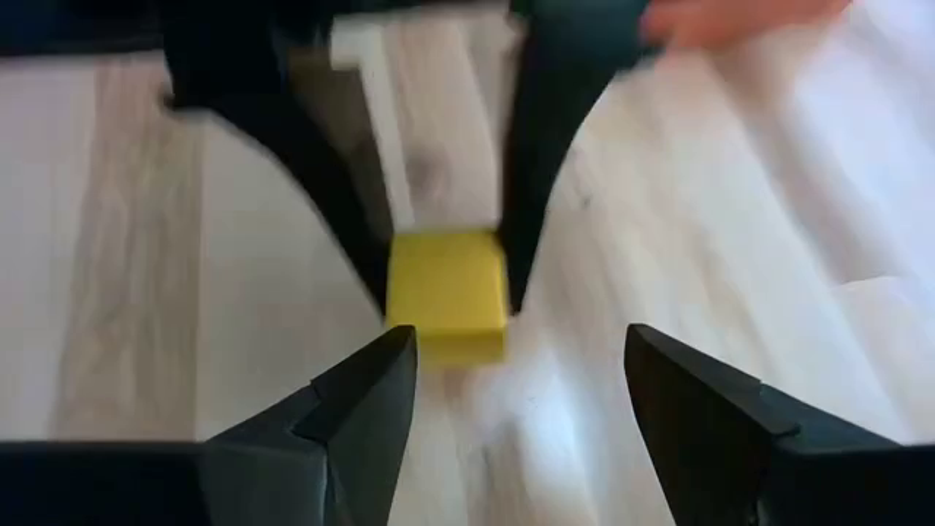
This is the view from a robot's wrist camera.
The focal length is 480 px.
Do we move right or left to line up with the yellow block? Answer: left
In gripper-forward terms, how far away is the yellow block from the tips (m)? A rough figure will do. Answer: 0.01
